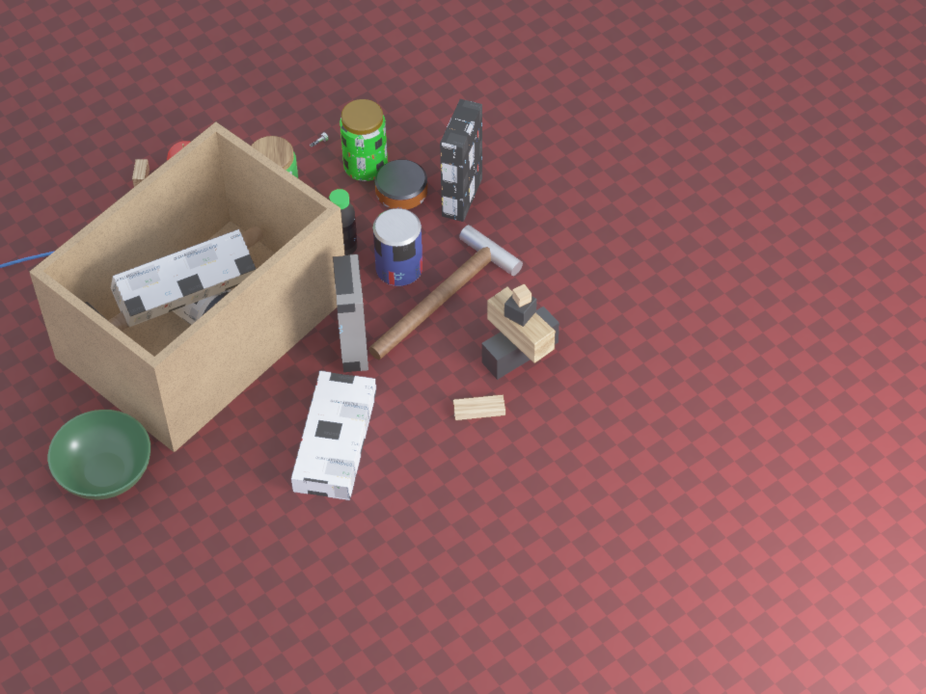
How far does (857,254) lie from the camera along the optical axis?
3.187 m

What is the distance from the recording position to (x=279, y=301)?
2.979m

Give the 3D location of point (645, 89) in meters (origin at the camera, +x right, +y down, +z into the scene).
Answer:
(0.309, -0.436, 3.395)

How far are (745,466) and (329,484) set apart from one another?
612 mm

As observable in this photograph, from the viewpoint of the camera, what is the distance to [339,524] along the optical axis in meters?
2.909

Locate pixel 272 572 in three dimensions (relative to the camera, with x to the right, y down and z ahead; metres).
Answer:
(-0.272, 0.321, 2.865)

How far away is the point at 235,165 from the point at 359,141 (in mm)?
220

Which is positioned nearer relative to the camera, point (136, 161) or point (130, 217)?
point (130, 217)

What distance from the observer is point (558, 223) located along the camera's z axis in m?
3.229

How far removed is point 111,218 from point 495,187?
0.653 m

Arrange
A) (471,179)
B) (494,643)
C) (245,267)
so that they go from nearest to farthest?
(494,643) → (245,267) → (471,179)

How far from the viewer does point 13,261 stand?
3187mm

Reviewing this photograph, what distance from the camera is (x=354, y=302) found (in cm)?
292.5

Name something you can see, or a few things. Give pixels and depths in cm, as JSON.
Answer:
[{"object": "box", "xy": [350, 312], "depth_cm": 294.1}]

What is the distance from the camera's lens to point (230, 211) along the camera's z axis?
3211 mm

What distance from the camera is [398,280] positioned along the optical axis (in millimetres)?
3142

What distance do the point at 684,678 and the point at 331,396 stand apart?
670mm

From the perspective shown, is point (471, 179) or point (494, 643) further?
point (471, 179)
